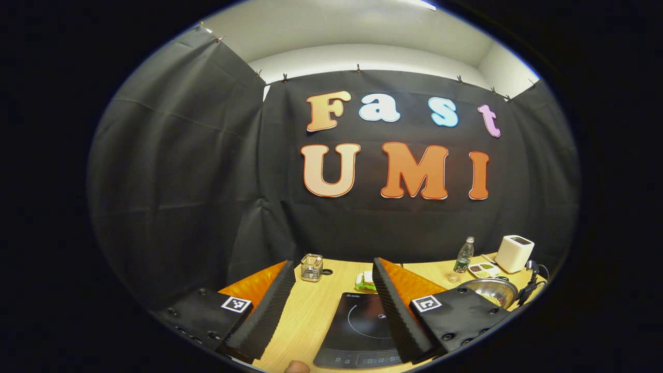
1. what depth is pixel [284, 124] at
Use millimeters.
924
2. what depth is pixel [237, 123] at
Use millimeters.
697
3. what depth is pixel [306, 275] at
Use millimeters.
561
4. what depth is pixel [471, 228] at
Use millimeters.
641
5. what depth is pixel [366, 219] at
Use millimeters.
812
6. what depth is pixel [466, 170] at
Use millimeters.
653
